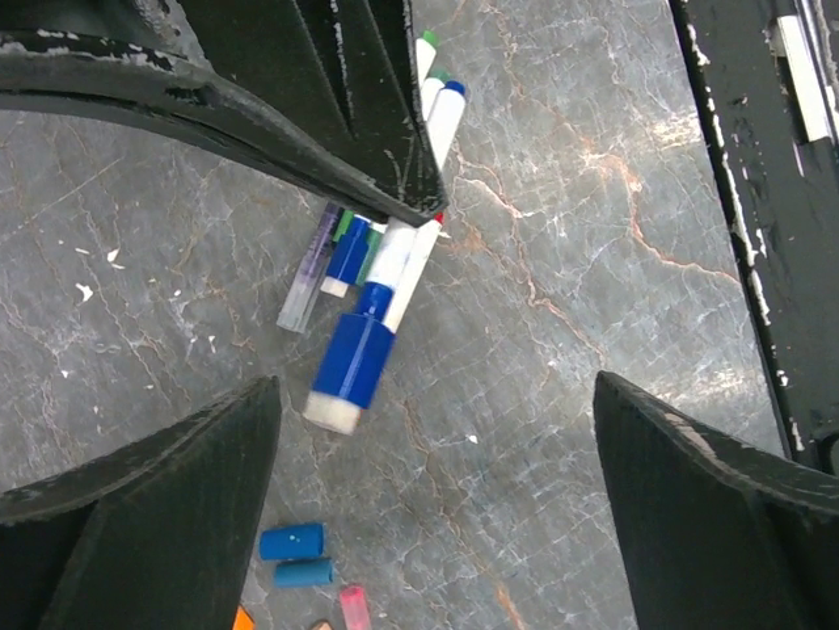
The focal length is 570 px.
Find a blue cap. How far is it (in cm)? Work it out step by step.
Pixel: (312, 571)
Edge pixels: (275, 576), (332, 571)
Apparent size = √((332 - 275)² + (576 - 571)²) = 57 px
Actual size ≈ 3.1 cm
Depth = focal length · actual size / apparent size = 570 · 3.1 / 57 = 31.0 cm
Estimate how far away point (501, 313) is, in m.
0.306
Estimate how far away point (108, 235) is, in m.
0.311
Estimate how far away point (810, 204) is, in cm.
30.3
